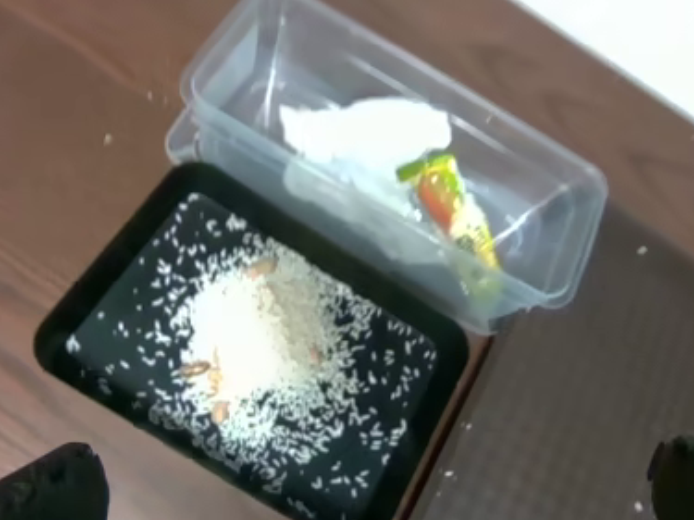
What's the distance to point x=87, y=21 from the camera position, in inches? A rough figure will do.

It's 21 inches away.

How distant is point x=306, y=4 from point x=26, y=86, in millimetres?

They're about 237 millimetres apart.

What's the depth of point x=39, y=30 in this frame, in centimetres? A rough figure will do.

Somewhere near 52 centimetres.

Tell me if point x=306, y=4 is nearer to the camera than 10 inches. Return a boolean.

False

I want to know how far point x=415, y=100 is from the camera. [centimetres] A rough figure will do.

It's roughly 50 centimetres from the lens.

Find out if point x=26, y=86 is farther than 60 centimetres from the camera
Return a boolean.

False

